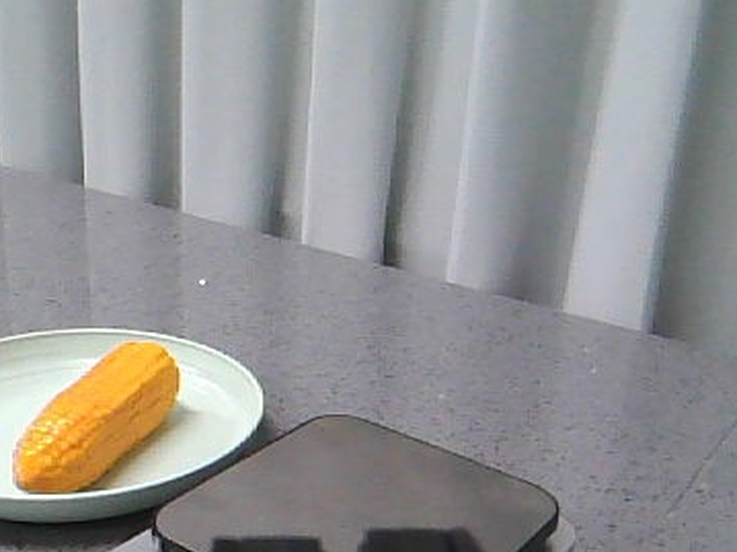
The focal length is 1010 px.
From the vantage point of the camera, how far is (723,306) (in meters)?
0.786

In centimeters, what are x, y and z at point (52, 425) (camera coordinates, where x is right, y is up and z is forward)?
(-15.2, -7.2, 47.6)

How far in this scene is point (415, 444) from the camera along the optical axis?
49.0cm

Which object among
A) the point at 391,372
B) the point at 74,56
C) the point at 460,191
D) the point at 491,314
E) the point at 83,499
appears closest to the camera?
the point at 83,499

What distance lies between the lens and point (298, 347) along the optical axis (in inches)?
26.84

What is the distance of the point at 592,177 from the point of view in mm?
775

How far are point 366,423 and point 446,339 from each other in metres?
0.218

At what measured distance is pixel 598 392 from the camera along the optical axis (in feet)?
2.125

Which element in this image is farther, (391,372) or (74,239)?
(74,239)

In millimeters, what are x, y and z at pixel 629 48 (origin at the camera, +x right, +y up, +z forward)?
(185, 162, 747)

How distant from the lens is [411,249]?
2.928ft

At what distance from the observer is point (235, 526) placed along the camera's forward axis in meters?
0.417

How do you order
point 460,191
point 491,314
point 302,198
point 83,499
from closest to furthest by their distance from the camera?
1. point 83,499
2. point 491,314
3. point 460,191
4. point 302,198

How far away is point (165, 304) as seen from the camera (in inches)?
29.18

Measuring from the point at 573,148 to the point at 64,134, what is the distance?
52.8cm

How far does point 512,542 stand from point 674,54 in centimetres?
43.7

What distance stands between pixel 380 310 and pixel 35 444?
0.338 meters

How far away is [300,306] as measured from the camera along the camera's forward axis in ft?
2.475

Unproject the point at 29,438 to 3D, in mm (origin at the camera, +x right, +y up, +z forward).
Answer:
(-161, -77, 471)

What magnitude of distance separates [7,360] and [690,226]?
50.3 centimetres

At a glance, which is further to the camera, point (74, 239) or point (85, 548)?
point (74, 239)

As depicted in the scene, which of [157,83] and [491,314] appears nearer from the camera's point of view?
[491,314]

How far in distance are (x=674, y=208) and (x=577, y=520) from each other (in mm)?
340
